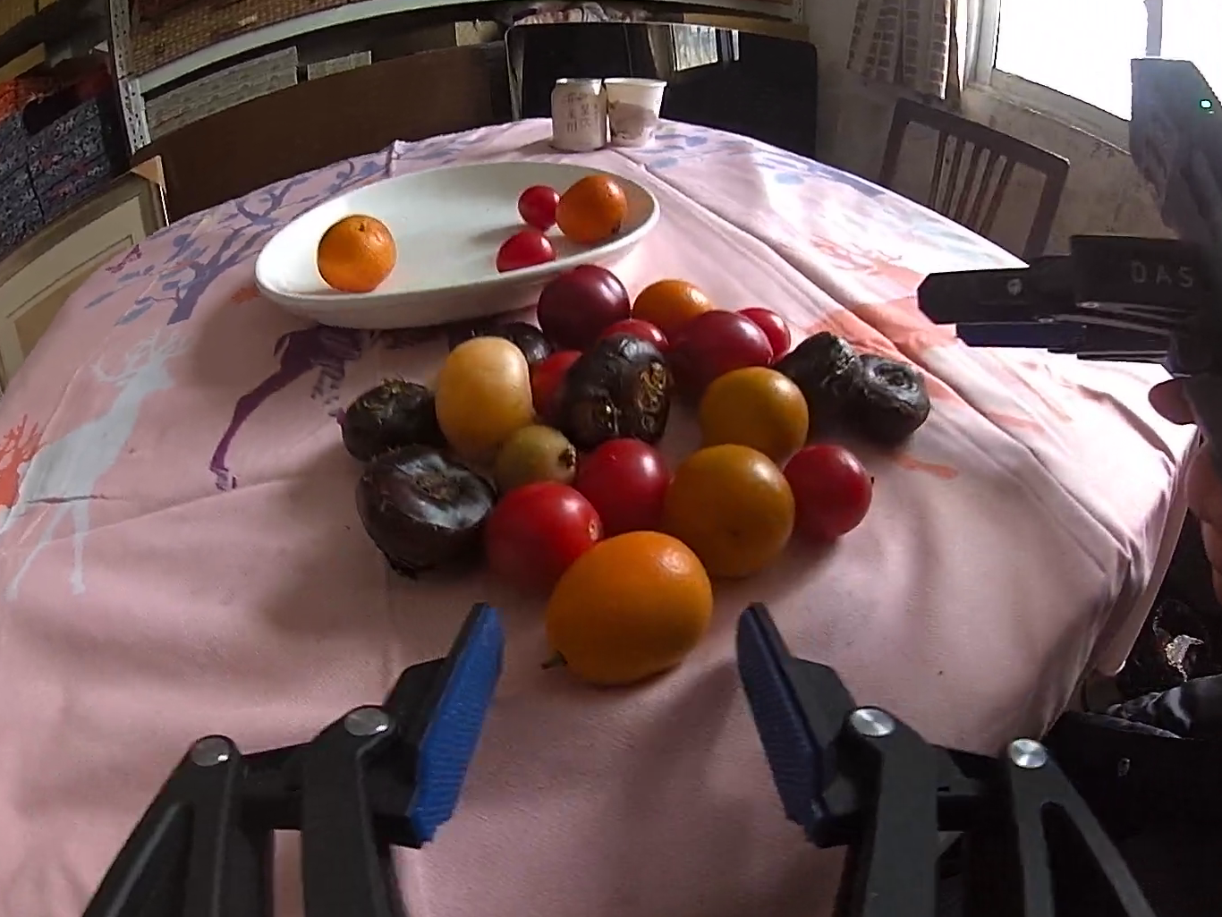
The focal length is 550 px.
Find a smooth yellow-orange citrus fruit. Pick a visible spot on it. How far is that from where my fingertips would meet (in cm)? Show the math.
Where the fingertips would meet: at (617, 624), depth: about 13.1 cm
Smooth yellow-orange citrus fruit: at (632, 604), depth: about 11.7 cm
Ahead = object depth - fingertip depth = 11.7 - 13.1 = -1.4 cm
Right of the fingertips: about 0.3 cm
Down from the fingertips: about -0.8 cm
Distance = sqrt(ahead^2 + right^2 + down^2) = sqrt((-1.4)^2 + 0.3^2 + (-0.8)^2) = 1.6 cm
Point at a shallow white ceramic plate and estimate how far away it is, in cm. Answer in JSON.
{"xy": [448, 216], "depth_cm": 37.3}
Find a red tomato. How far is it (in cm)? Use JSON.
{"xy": [831, 487], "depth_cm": 15.4}
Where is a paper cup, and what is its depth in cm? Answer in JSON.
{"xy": [632, 99], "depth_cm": 52.8}
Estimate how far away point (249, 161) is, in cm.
89.4
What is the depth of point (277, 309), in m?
0.290
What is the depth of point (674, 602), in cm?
11.7
